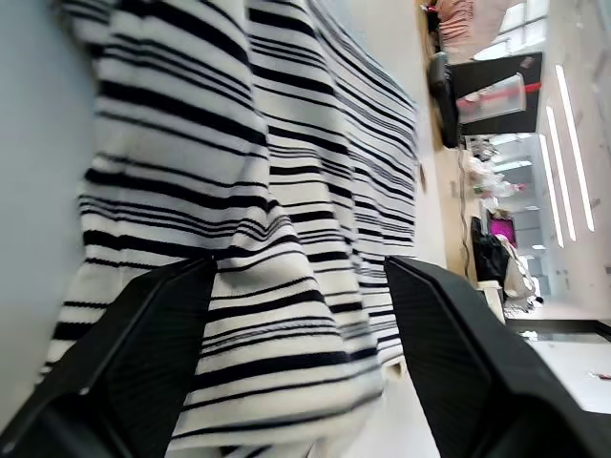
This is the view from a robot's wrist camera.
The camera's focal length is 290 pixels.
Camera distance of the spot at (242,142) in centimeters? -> Roughly 9.6cm from the viewpoint.
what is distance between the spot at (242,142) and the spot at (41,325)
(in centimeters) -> It comes to 7.4cm.
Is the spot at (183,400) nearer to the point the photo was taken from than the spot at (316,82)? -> yes
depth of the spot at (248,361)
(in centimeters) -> Maybe 8.8cm.
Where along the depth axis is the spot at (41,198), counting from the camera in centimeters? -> That's 7.3cm.
